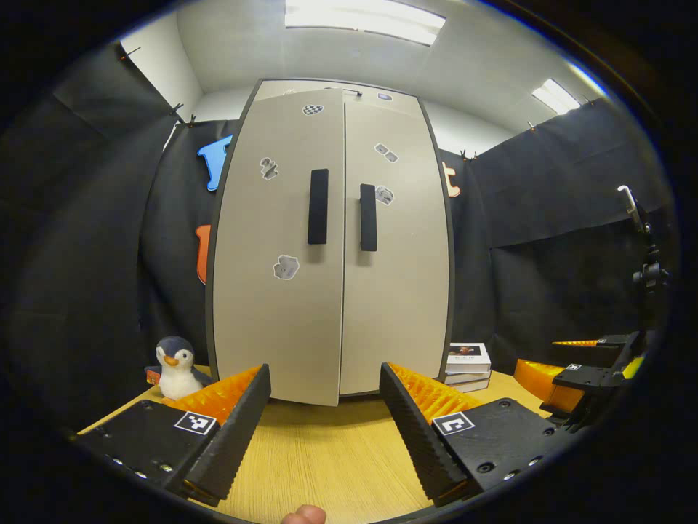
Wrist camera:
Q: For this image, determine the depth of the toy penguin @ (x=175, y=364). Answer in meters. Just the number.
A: 0.382
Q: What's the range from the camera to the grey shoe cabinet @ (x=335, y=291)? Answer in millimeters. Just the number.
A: 365
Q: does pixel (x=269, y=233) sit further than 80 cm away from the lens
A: No
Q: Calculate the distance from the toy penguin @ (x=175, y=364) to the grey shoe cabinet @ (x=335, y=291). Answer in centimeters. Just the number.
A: 44.1
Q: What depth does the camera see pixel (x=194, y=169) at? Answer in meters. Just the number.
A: 0.852
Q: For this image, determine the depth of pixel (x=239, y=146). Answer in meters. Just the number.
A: 0.404
